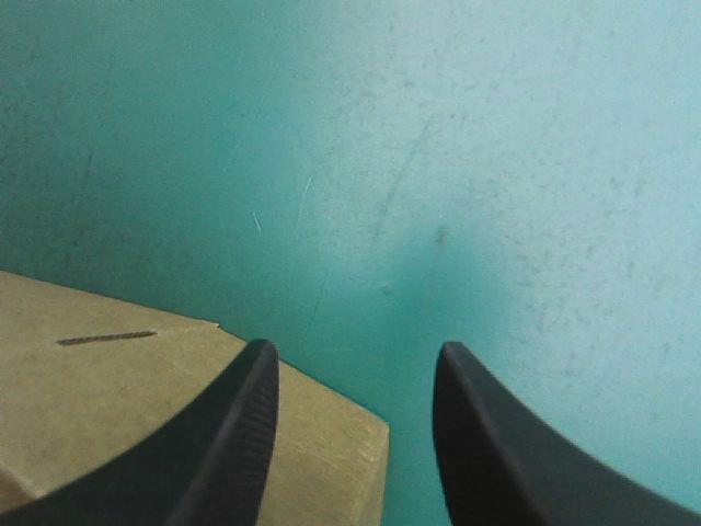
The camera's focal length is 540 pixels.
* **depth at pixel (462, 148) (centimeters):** 25.9
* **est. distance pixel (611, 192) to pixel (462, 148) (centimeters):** 7.0
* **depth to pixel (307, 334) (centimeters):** 27.6
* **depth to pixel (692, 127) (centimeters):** 24.2
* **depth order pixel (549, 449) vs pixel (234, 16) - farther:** pixel (234, 16)
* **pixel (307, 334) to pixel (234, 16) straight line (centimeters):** 16.6
